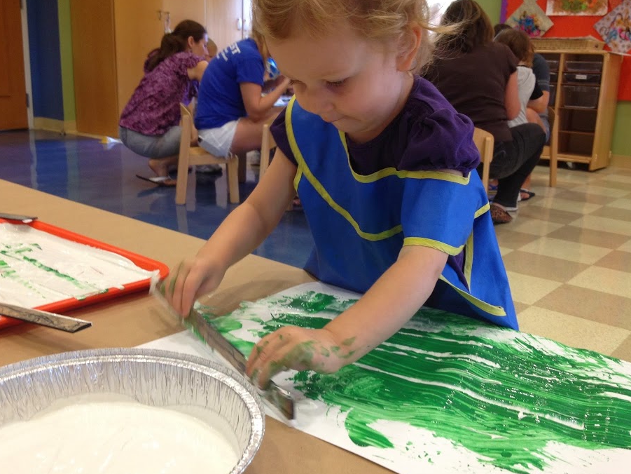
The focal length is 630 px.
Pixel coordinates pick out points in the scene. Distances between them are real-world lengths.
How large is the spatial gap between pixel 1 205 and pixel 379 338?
0.74 meters

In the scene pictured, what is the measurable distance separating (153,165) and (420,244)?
3.31 meters

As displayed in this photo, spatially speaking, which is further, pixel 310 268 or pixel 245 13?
pixel 245 13

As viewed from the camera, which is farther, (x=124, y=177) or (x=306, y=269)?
(x=124, y=177)

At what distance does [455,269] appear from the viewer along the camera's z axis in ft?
2.26

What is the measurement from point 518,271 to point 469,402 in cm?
185

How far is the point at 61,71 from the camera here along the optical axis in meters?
5.46

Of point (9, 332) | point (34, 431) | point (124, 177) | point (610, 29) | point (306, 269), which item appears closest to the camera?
point (34, 431)

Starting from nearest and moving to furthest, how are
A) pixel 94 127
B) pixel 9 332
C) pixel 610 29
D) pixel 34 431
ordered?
pixel 34 431 → pixel 9 332 → pixel 610 29 → pixel 94 127

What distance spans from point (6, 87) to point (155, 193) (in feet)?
9.80

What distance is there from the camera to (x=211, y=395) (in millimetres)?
437

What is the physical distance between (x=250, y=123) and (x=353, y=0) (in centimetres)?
262

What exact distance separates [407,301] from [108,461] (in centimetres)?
28

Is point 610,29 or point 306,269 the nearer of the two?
point 306,269

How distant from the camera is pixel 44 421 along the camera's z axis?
44 cm

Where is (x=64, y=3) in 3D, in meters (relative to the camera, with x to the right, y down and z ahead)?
(-2.09, -1.94, 5.27)

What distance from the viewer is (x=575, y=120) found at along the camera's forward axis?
4.90 metres

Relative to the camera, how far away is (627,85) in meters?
4.61

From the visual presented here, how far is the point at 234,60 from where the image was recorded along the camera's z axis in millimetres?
2992

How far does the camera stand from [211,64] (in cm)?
306

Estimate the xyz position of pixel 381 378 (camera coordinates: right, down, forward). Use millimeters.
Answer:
(56, 121, 540)

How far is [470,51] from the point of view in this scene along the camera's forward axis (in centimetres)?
269

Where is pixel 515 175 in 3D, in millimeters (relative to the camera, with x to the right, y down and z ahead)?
(986, -302, 3106)
